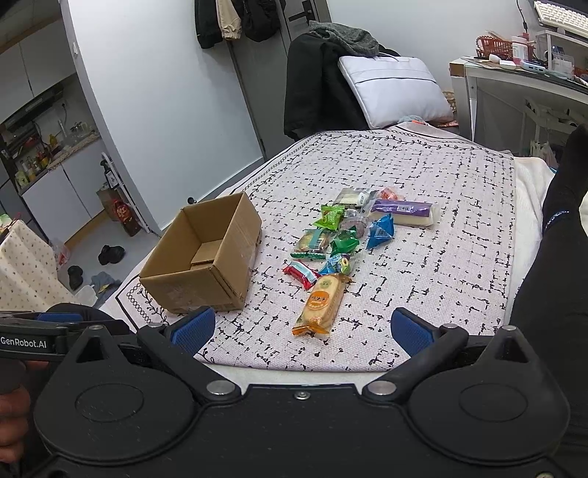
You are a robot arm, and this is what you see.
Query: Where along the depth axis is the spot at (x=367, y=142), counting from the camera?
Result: about 73.0 centimetres
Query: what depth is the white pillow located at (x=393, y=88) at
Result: about 75.2 centimetres
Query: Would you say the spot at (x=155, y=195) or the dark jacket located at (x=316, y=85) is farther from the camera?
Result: the spot at (x=155, y=195)
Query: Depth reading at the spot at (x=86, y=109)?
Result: about 188.0 centimetres
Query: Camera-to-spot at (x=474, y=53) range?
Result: about 69.5 centimetres
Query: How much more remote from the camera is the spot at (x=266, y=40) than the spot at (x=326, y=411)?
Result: about 120.8 centimetres
